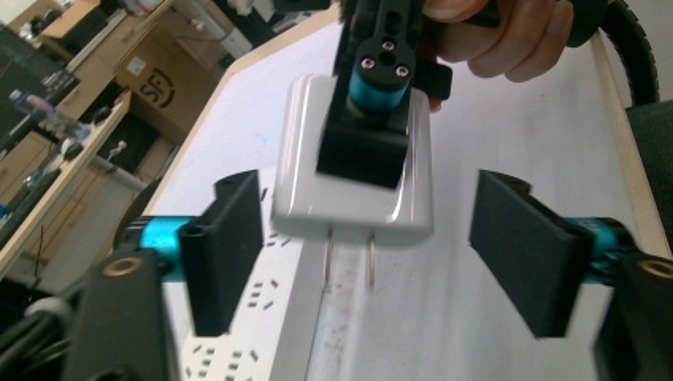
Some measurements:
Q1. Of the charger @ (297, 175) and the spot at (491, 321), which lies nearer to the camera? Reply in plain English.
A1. Of the charger @ (297, 175) and the spot at (491, 321), the shallower in depth is the charger @ (297, 175).

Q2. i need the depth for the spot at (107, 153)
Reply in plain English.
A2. From the viewpoint of this photo, the spot at (107, 153) is 1705 mm away.

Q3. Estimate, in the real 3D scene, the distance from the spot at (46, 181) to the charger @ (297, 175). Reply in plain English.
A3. The charger @ (297, 175) lies at a distance from the spot at (46, 181) of about 1582 mm.

